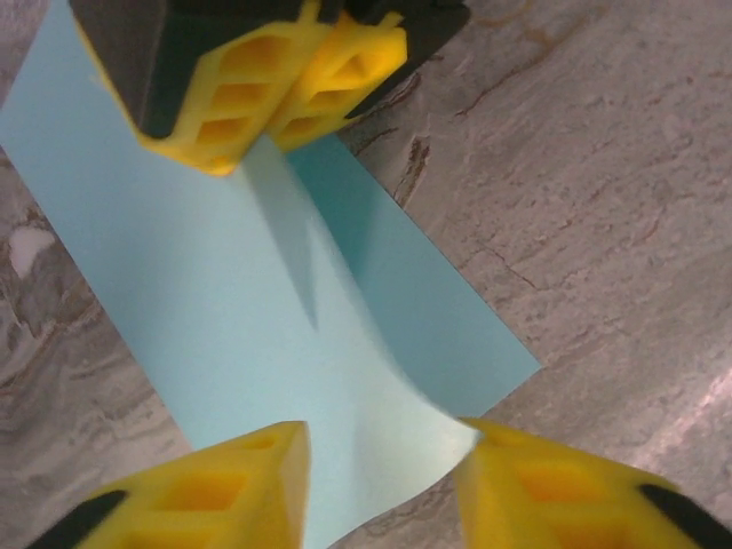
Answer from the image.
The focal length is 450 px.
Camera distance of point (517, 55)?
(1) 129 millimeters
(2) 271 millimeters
1

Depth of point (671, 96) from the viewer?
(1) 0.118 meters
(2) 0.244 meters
1

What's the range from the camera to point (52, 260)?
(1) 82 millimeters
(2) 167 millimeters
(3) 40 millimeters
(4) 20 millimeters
2

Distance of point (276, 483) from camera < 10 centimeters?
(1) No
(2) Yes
2

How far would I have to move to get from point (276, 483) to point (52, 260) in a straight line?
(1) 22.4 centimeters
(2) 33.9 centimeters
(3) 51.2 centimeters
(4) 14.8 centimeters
4

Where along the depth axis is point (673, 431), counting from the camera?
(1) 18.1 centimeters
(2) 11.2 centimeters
2

